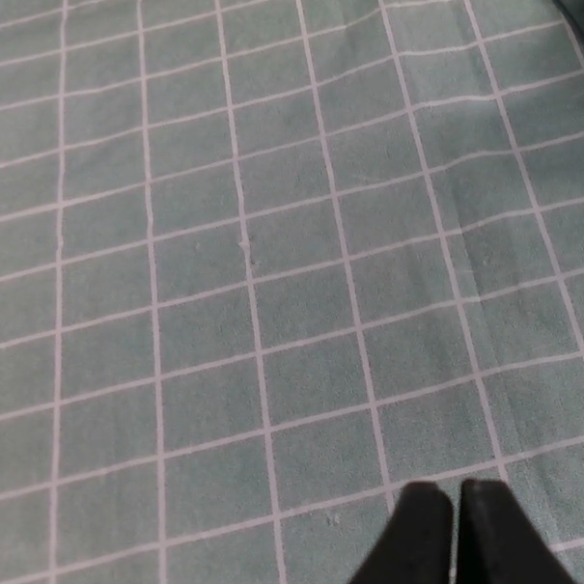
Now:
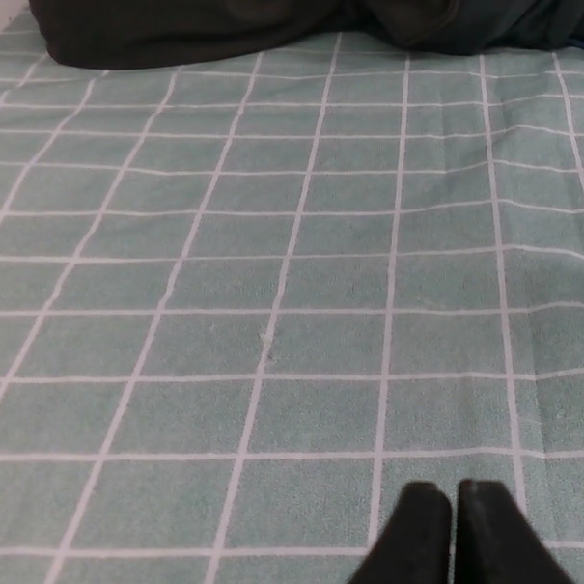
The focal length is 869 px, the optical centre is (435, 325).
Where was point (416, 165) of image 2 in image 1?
[317, 24]
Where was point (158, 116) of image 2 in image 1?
[67, 22]
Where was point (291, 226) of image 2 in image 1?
[227, 124]
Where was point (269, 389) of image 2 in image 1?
[261, 291]
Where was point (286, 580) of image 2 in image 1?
[320, 440]
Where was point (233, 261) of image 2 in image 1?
[191, 174]
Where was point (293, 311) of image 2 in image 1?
[257, 214]
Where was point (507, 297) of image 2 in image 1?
[425, 158]
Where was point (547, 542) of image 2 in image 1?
[492, 369]
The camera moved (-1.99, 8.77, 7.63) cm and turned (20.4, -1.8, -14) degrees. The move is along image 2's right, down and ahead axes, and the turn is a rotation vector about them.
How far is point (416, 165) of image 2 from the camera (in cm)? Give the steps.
Match in image 1: (317, 24)
Lens distortion: small
Without the rotation = (317, 24) rotated by (-20.4, 1.8, 14) degrees = (386, 327)
Parallax in y = 327 − 165 = 162 px
Pixels from centre = 327 − 325 = 2 px
Depth = (focal length × move down − pixels from centre × move ahead) ÷ parallax = (869 × 8.77 − 2 × 7.63) ÷ 162 = (7621.13 − 15.26) ÷ 162 = 7605.87 ÷ 162 = 46.9 cm
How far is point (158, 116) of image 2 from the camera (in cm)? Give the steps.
Match in image 1: (67, 22)
Lens distortion: small
Without the rotation = (67, 22) rotated by (-20.4, 1.8, 14) degrees = (164, 272)
Parallax in y = 272 − 116 = 156 px
Pixels from centre = 272 − 325 = -53 px
Depth = (focal length × move down − pixels from centre × move ahead) ÷ parallax = (869 × 8.77 − (-53) × 7.63) ÷ 156 = (7621.13 − (-404.39)) ÷ 156 = 8025.52 ÷ 156 = 51.4 cm
